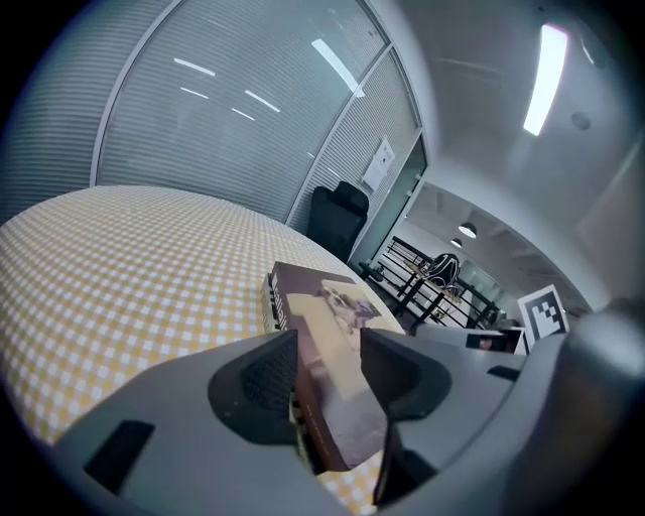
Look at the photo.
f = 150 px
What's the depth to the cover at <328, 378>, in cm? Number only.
10.7

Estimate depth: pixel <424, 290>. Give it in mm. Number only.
2374

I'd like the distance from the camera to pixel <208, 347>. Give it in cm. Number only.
12.9

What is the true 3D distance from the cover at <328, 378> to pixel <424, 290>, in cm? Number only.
291.0

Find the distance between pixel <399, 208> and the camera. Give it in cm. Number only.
232.9

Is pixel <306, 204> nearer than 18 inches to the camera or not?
No

